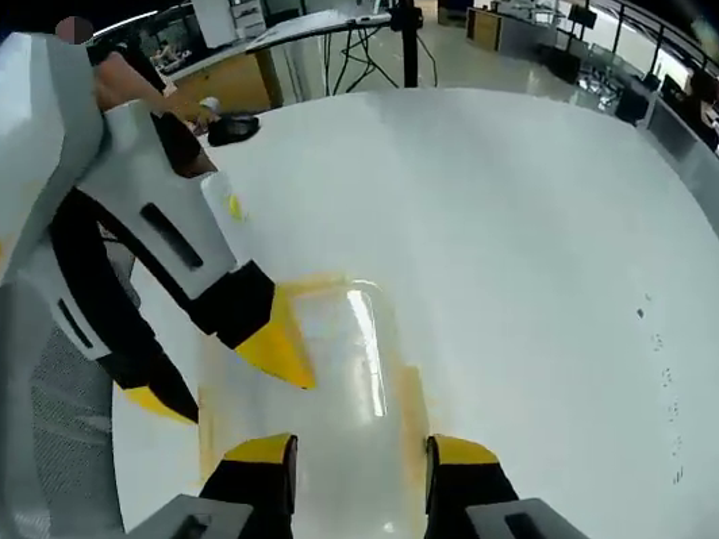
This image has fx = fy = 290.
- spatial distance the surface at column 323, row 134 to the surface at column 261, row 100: 150 centimetres
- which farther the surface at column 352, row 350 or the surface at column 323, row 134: the surface at column 323, row 134
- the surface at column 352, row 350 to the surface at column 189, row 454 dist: 17 centimetres
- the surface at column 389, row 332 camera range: 22 centimetres
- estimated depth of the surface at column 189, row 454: 17 centimetres
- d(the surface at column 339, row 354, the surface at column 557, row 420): 19 centimetres
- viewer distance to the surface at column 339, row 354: 21 centimetres
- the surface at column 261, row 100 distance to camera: 148 centimetres
